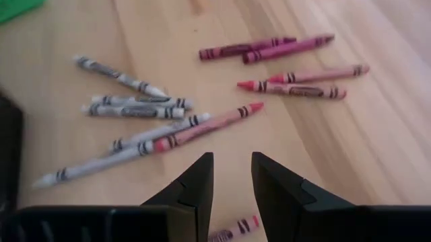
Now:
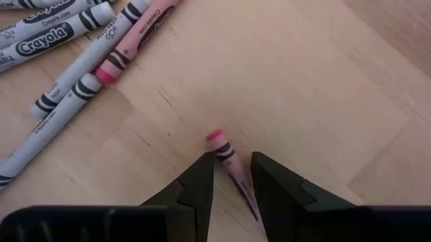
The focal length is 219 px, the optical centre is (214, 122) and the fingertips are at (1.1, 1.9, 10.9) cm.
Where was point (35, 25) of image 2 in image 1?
[139, 103]
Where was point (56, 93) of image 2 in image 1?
[127, 144]
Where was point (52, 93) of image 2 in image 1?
[125, 143]
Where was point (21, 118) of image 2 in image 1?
[98, 147]
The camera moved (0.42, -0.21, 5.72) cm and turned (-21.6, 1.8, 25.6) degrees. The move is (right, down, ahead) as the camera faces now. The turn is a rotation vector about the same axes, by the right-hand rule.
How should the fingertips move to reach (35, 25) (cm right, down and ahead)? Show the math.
Match in image 1: (139, 103)
Lens distortion: small
Without the rotation = (139, 103) rotated by (21.6, -1.8, -25.6) degrees = (105, 56)
Shift in x = 105 - 35 = 70 px
Pixels from centre = 105 - 214 = -109 px
Depth = (focal length · move right - pixels from centre · move ahead) / shift = (219 · 0.42 - (-109) · 5.72) / 70 = (91.98 - (-623.48)) / 70 = 715.46 / 70 = 10.2 cm
Right of the camera ≈ -8.5 cm
Down from the camera ≈ -4.6 cm
Offset = (right, down, depth) - fingertips = (-8.5, -4.6, 10.2) - (1.1, 1.9, 10.9) = (-9.6, -6.5, -0.7) cm
Between the fingers? no
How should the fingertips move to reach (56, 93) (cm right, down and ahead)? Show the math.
Match in image 1: (127, 144)
Lens distortion: small
Without the rotation = (127, 144) rotated by (21.6, -1.8, -25.6) degrees = (119, 101)
Shift in x = 119 - 56 = 63 px
Pixels from centre = 119 - 214 = -95 px
Depth = (focal length · move right - pixels from centre · move ahead) / shift = (219 · 0.42 - (-95) · 5.72) / 63 = (91.98 - (-543.4)) / 63 = 635.38 / 63 = 10.1 cm
Right of the camera = (x - centre x) · depth / focal length = (56 - 214) · 10.1 / 219 = -7.3 cm
Down from the camera = (y - centre y) · depth / focal length = (93 - 122) · 10.1 / 219 = -1.3 cm
Offset = (right, down, depth) - fingertips = (-7.3, -1.3, 10.1) - (1.1, 1.9, 10.9) = (-8.4, -3.2, -0.8) cm
Between the fingers? no
